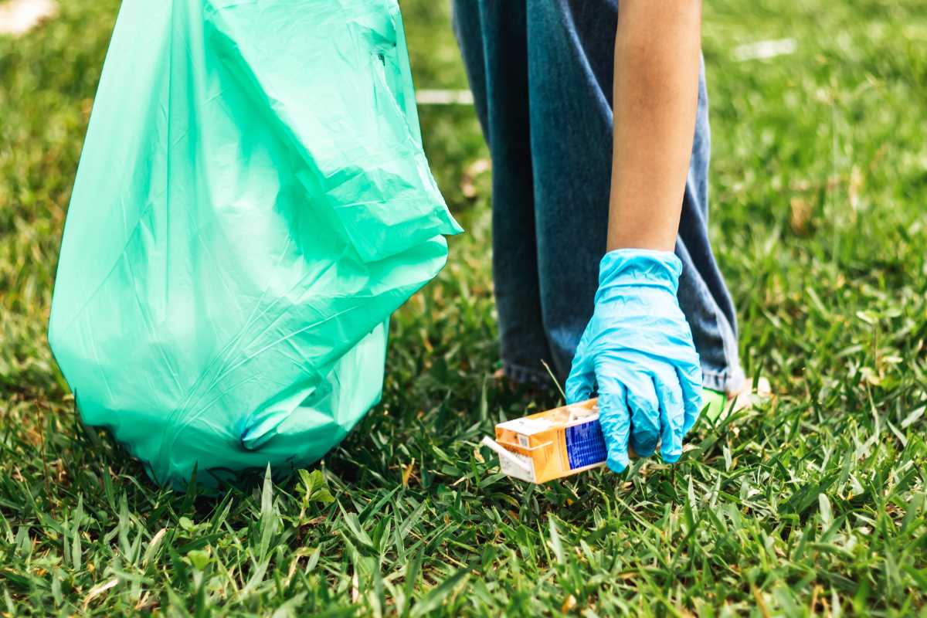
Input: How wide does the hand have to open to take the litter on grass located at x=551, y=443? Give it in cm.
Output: 6 centimeters
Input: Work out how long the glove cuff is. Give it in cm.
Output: 7 centimeters
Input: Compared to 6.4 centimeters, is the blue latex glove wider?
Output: yep
